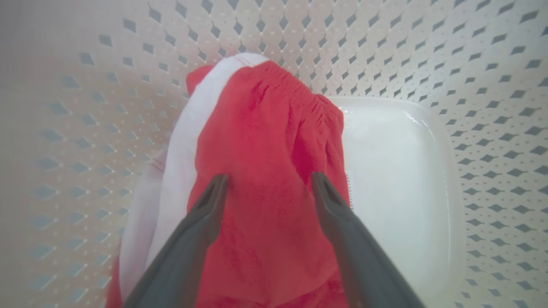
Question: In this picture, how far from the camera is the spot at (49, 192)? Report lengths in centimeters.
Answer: Close to 10.8 centimeters.

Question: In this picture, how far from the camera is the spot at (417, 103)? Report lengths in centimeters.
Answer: Close to 18.3 centimeters.

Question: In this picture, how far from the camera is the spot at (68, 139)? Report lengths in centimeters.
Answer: Close to 12.0 centimeters.

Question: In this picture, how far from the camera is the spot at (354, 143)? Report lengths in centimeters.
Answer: Close to 20.9 centimeters.

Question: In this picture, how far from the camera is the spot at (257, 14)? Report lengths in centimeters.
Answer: Close to 13.0 centimeters.

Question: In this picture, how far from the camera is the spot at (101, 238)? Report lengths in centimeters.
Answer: Close to 13.8 centimeters.

